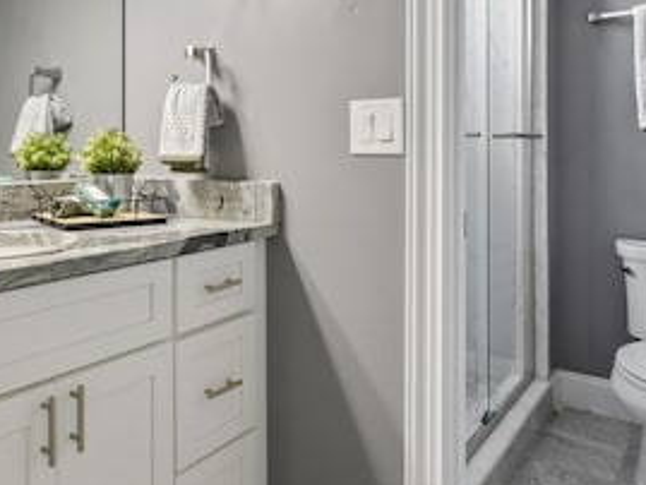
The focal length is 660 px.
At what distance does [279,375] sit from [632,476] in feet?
4.32

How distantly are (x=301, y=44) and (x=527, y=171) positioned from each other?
1478 mm

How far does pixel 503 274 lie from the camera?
2679 mm

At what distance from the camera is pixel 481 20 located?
232 centimetres

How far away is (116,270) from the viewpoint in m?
1.23

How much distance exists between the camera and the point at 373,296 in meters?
1.58

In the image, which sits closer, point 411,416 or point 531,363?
point 411,416

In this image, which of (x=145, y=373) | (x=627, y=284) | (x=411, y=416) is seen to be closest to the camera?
(x=145, y=373)

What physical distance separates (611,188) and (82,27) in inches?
82.2

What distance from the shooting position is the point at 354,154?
5.07 feet

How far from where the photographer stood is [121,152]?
5.56ft

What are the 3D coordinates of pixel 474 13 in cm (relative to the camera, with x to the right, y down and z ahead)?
(48, -76, 222)

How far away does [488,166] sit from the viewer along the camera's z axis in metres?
2.47

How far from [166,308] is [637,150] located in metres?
2.09

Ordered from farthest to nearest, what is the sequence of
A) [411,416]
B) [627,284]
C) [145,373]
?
[627,284] → [411,416] → [145,373]

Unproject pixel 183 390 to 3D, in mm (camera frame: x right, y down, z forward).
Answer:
(-302, 302, 1420)

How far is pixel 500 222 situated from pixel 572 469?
0.83m

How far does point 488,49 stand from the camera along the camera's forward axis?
7.84 ft

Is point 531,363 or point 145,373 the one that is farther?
point 531,363

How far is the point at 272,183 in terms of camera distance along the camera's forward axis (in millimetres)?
1641

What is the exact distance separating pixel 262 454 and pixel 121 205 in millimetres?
714

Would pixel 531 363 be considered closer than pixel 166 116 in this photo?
No

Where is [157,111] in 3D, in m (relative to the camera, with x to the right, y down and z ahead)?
(-0.48, -0.37, 1.81)
